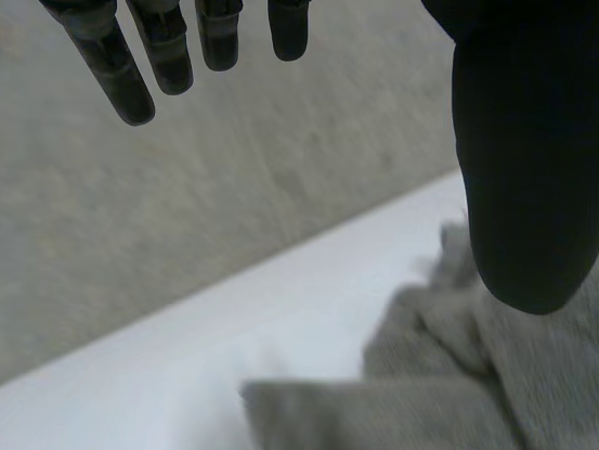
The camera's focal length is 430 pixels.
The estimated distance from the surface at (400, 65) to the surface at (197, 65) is 34 cm.
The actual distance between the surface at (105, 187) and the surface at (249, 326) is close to 28 cm.
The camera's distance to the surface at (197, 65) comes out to 60 cm.
